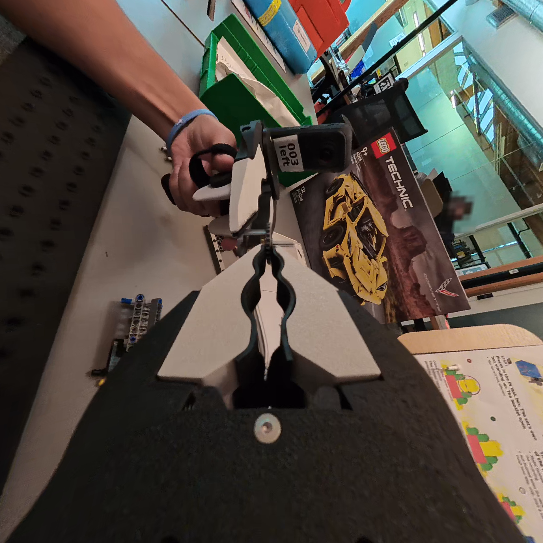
As far as I can tell, the surface at [526, 45] is 334.5 cm from the camera.
From the viewpoint of this photo, the surface at [125, 140] is 29.5 cm away.
Of the surface at [174, 47] and the surface at [517, 58], the one sitting further away is the surface at [517, 58].
The photo places the surface at [505, 482] at a depth of 33.1 cm.
The camera is separated from the surface at [432, 8] by 439.0 cm.
